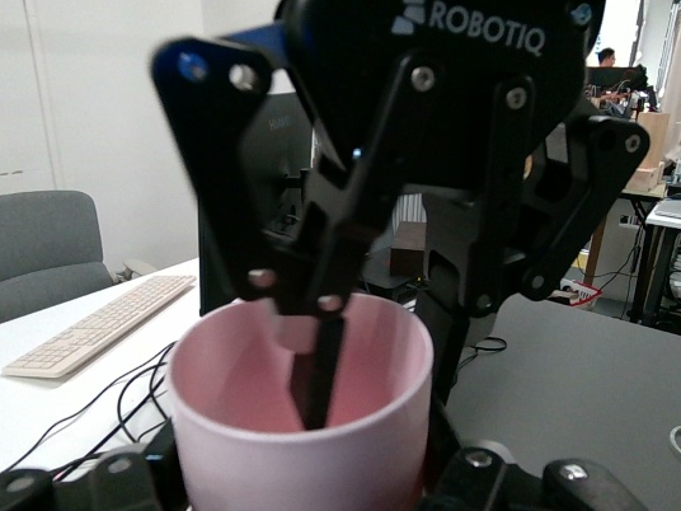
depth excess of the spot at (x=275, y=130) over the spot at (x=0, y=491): 781 millimetres.
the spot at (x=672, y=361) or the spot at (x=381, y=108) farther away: The spot at (x=672, y=361).
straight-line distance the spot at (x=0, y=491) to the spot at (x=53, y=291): 1733 millimetres.
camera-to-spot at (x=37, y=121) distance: 1984 millimetres.
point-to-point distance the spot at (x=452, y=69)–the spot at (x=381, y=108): 22 millimetres.
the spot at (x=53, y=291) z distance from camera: 1603 millimetres.
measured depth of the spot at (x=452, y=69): 116 millimetres.
